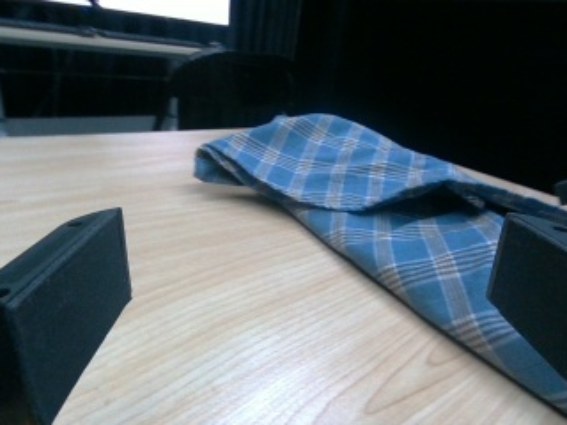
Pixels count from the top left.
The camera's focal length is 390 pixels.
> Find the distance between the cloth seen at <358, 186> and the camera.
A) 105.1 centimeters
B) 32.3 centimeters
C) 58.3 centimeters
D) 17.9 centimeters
B
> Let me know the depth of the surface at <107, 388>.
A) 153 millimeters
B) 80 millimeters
A
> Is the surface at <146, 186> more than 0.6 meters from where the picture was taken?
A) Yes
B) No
B
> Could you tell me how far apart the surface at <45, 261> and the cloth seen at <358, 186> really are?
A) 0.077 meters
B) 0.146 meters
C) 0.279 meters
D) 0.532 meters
C
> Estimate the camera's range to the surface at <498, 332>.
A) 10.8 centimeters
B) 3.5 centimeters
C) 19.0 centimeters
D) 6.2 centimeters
C
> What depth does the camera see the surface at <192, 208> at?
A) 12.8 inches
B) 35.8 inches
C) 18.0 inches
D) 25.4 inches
A
